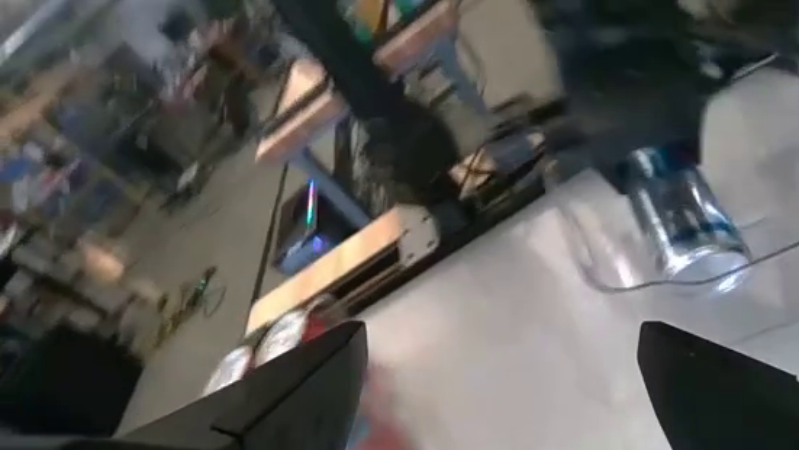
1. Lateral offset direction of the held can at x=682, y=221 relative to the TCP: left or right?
right
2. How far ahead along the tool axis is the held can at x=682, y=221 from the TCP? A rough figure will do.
8 inches
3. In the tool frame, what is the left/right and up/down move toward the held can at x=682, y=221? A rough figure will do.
right 5 inches; down 1 inch
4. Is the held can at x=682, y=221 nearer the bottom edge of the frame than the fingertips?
no
